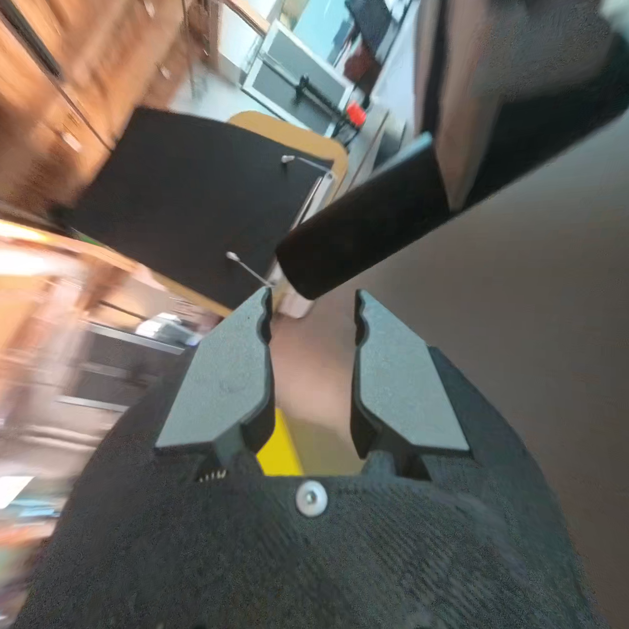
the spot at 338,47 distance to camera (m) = 4.643
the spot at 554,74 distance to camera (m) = 0.099
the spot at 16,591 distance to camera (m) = 3.358
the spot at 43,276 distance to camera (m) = 4.291
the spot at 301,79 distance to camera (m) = 0.817
